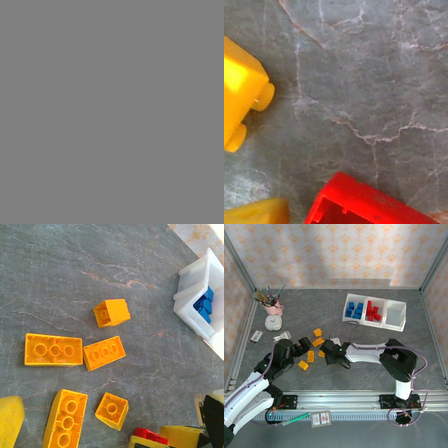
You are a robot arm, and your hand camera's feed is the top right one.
Pixel 424,21 has a depth from the camera of 0.093m.
Pixel 424,21 and pixel 325,159 sit about 0.054m from each other.
Between pixel 445,163 and pixel 240,117, the distance is 0.063m.
